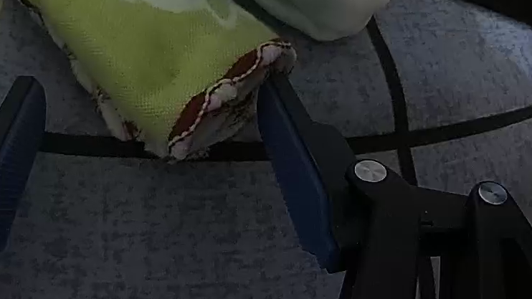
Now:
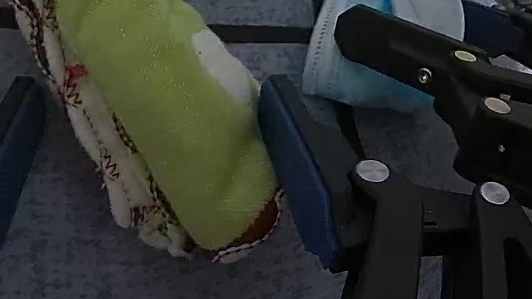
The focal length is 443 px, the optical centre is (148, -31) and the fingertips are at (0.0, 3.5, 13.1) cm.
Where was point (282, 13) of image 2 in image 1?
[358, 123]
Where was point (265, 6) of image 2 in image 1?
[341, 118]
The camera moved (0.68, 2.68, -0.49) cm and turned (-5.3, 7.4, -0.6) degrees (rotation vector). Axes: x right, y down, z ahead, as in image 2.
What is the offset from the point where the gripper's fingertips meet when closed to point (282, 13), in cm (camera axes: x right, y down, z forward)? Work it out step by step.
In image 1: (358, 123)
Lens distortion: too large to triangulate
Estimated depth ≈ 15.8 cm
Right of the camera = (x - centre x) × depth / focal length = (282 - 148) × 15.8 / 443 = 4.8 cm
Down from the camera = (y - centre y) × depth / focal length = (13 - (-31)) × 15.8 / 443 = 1.6 cm
Offset = (right, down, depth) - fingertips = (4.8, 1.6, 15.8) - (0.0, 3.5, 13.1) = (4.8, -1.9, 2.7) cm
Between the fingers? no
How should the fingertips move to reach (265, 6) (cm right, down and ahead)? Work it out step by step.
In image 1: (341, 118)
Lens distortion: too large to triangulate
Estimated depth ≈ 15.8 cm
Right of the camera ≈ 4.3 cm
Down from the camera ≈ 1.4 cm
Offset = (right, down, depth) - fingertips = (4.3, 1.4, 15.8) - (0.0, 3.5, 13.1) = (4.3, -2.1, 2.7) cm
Between the fingers? no
